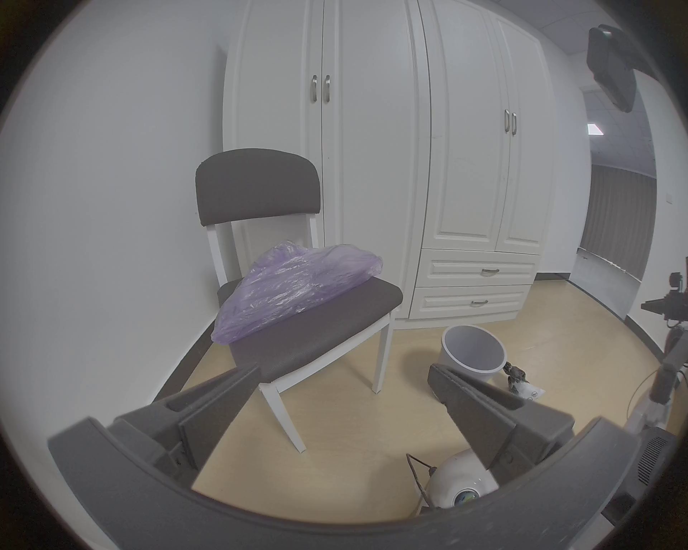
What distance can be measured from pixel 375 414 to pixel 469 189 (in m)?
0.92

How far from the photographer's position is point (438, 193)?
2.097ft

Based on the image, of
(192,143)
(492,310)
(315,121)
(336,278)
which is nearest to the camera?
(336,278)

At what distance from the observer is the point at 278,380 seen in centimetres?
26.4

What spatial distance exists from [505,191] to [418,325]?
777mm

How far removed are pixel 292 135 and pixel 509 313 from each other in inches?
57.21

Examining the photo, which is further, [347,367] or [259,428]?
[347,367]

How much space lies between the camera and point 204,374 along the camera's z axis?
0.64 meters

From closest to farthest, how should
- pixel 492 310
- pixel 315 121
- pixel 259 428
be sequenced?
1. pixel 259 428
2. pixel 315 121
3. pixel 492 310

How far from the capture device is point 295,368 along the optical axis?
0.26 m

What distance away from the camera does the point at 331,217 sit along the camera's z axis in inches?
27.14

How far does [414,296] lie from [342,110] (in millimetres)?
823

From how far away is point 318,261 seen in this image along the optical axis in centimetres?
38.5

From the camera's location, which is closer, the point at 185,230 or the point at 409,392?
the point at 409,392

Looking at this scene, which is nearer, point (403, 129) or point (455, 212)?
point (403, 129)

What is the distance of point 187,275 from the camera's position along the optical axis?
0.70m

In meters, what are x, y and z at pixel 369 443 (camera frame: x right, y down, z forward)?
(0.081, 0.519, 0.448)

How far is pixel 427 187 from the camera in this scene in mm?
632

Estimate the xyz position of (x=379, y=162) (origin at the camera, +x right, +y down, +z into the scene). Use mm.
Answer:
(128, -406, 601)

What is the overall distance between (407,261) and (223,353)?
0.96m

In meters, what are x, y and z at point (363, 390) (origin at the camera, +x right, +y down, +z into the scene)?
(0.073, 0.434, 0.628)

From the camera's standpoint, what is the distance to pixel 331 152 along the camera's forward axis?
58.7cm

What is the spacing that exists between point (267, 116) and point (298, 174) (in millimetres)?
299
